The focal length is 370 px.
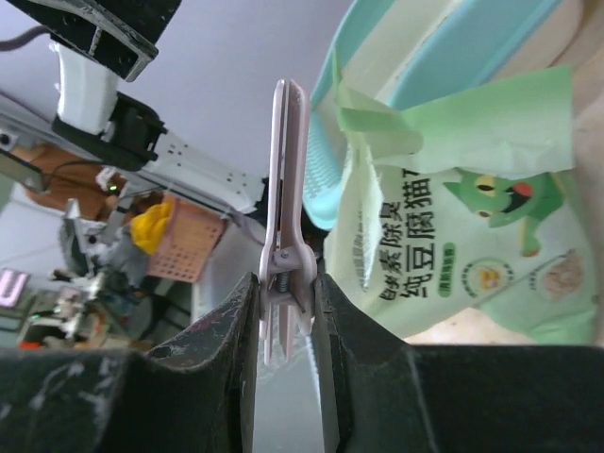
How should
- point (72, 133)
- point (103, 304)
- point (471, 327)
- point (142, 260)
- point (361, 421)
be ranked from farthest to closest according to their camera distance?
point (103, 304) > point (142, 260) > point (72, 133) > point (471, 327) > point (361, 421)

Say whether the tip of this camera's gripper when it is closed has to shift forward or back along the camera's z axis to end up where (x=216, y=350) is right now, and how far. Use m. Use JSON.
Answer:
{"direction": "back", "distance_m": 0.075}

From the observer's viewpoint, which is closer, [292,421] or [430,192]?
[430,192]

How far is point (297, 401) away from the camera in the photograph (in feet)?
1.998

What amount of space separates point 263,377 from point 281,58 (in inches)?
26.95

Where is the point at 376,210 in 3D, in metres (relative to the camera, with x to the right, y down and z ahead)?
(0.062, -0.016, 0.311)

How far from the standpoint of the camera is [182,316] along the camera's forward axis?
8.183 ft

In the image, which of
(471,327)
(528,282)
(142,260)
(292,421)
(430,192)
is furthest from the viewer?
(142,260)

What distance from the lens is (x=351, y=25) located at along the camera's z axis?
2.092 ft

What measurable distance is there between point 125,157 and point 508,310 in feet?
1.696

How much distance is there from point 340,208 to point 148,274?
3.006 feet

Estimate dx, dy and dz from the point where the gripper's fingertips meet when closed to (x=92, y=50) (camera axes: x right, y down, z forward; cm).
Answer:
(-11.1, -11.8, 5.0)

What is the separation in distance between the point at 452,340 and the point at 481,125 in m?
0.257

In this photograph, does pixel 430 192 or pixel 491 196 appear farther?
pixel 430 192

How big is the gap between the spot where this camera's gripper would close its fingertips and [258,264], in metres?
0.760

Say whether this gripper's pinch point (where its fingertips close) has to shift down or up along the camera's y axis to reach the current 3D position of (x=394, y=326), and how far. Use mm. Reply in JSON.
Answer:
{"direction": "down", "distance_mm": 61}

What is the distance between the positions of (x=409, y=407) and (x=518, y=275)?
291 mm

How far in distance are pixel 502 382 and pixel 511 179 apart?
1.084 ft

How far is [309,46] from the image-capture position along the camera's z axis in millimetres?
826

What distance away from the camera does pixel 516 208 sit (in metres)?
0.302

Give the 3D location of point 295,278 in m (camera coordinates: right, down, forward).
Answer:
(-0.002, 0.020, 0.147)

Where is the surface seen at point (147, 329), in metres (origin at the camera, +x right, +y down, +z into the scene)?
(-0.957, 0.622, 2.284)

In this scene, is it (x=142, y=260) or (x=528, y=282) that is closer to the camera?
(x=528, y=282)

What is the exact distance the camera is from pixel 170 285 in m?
2.760

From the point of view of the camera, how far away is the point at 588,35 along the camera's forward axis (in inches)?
16.92

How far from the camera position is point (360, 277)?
34.2 cm

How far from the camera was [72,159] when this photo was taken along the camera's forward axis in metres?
0.891
